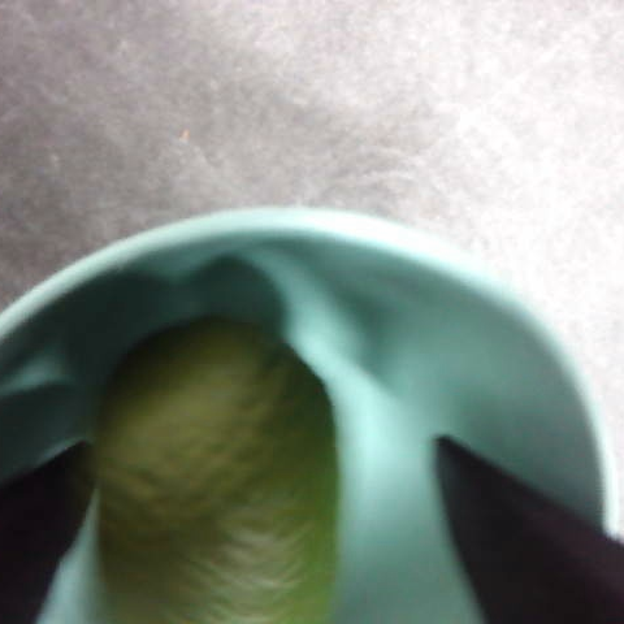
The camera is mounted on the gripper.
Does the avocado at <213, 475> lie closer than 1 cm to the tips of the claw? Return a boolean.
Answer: false
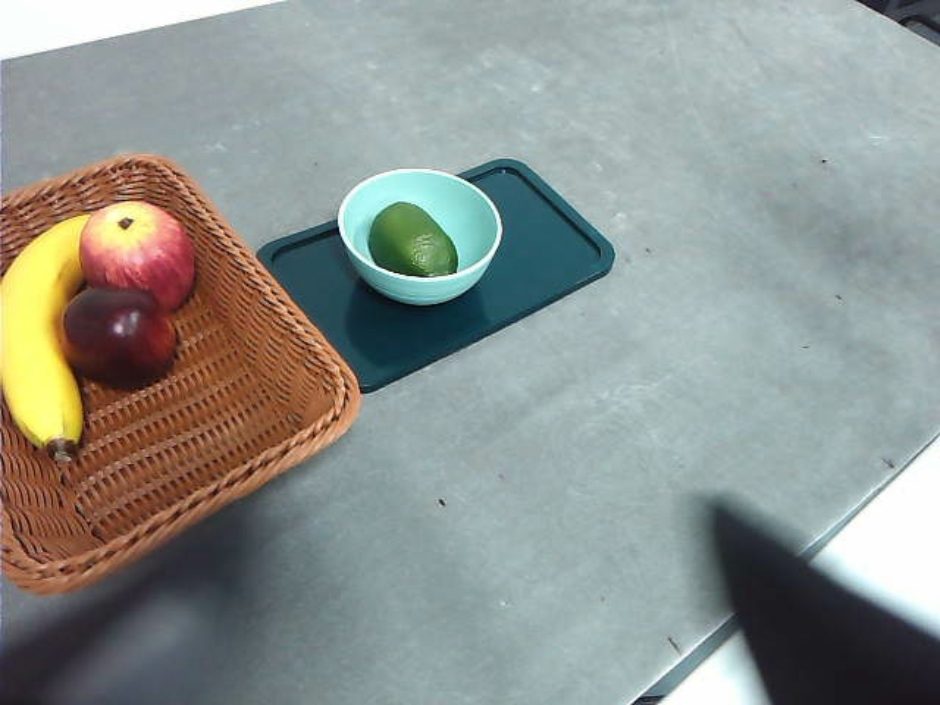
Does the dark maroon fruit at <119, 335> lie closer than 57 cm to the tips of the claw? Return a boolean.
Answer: true
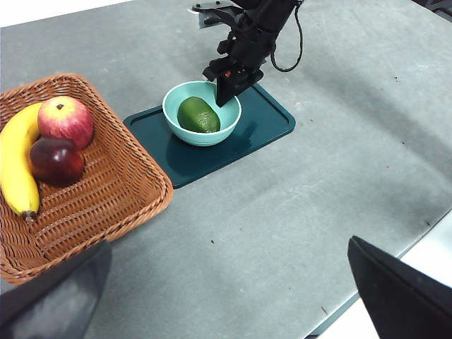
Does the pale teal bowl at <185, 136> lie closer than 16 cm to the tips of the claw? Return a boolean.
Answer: false
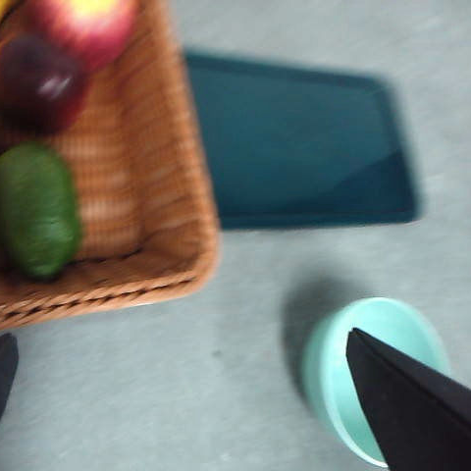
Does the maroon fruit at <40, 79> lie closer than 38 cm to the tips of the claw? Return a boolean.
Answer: true
